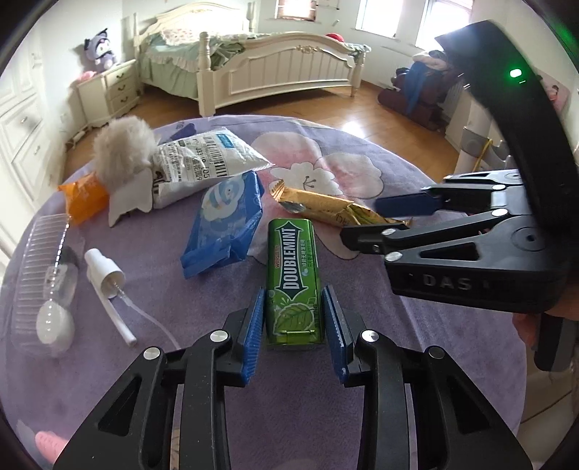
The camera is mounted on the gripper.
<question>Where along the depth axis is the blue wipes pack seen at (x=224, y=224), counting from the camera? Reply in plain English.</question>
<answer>About 5.5 inches.</answer>
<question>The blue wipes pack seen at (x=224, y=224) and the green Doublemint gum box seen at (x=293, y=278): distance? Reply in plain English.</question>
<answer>That's roughly 2.3 inches.</answer>
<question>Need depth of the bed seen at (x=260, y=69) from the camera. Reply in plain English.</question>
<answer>The depth is 47.0 inches.</answer>
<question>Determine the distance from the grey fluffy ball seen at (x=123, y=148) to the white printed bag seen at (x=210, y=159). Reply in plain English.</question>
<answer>About 3.0 inches, straight-line.</answer>
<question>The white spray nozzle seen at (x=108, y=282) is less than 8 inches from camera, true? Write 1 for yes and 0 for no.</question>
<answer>1</answer>
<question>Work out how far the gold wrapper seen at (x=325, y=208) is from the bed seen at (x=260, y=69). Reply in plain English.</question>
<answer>It's about 61.7 inches.</answer>
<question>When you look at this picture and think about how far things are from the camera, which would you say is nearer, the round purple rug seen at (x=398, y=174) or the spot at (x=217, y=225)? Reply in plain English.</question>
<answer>The spot at (x=217, y=225), by the look of it.</answer>
